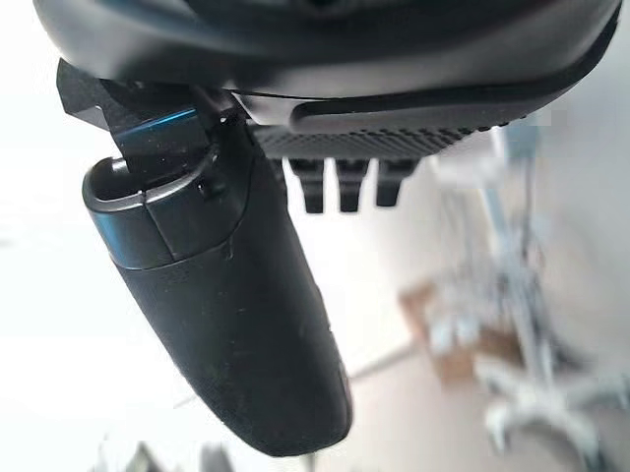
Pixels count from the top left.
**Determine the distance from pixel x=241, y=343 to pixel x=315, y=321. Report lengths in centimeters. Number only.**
2.0

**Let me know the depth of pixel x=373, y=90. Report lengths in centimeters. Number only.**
5.3

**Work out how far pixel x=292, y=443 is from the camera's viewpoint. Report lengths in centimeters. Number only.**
9.2

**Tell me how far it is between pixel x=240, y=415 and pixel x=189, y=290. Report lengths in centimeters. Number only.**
4.3

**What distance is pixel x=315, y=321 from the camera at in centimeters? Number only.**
8.2

